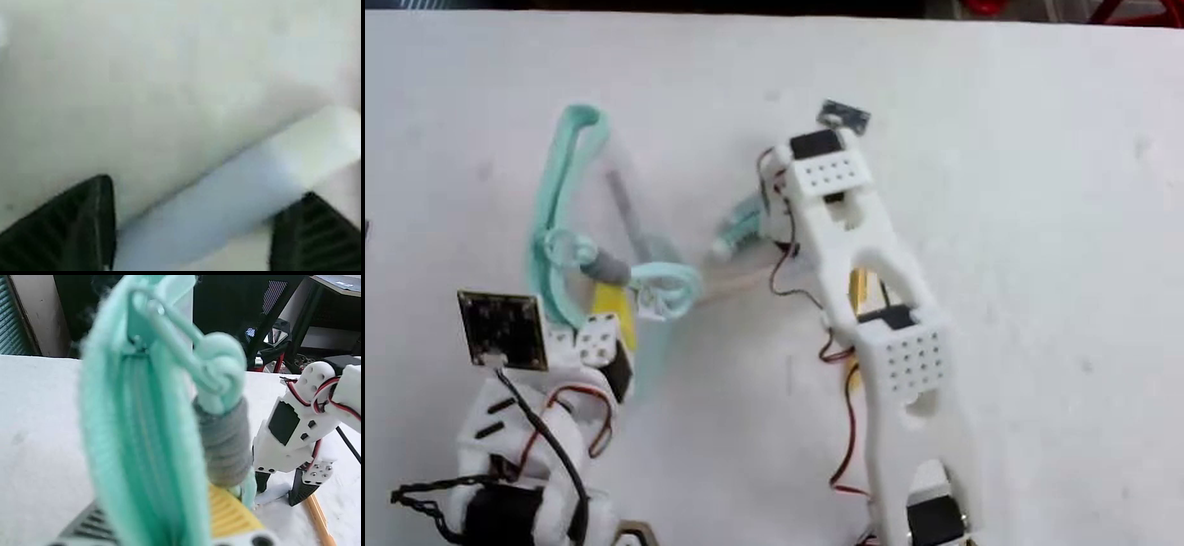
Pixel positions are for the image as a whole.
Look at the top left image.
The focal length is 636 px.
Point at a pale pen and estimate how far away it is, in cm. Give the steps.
Location: (245, 182)
Opposite edges: (200, 178), (236, 237)
Span in the image = √((236 − 200)² + (237 − 178)²) = 69 px
Real span ≈ 1.3 cm
Distance from the camera = focal length × real span / span in the image = 636 × 1.3 / 69 = 12.0 cm
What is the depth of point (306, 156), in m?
0.110
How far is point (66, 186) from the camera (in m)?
0.121
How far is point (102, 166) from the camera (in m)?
0.119
